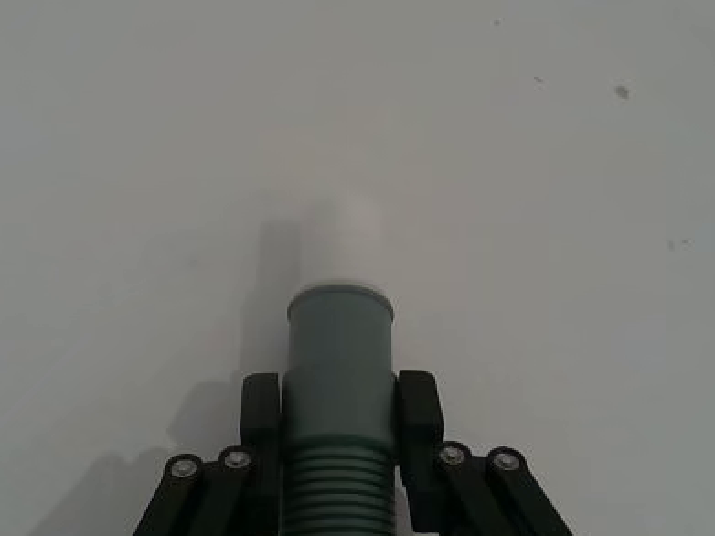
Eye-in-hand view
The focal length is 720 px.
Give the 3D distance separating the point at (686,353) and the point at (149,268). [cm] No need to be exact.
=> 14
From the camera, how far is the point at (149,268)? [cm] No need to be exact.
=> 18
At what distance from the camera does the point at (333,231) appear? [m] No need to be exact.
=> 0.19
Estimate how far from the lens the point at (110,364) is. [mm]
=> 165
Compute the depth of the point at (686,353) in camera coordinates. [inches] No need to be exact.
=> 8
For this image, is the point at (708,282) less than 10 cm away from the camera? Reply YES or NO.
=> NO.
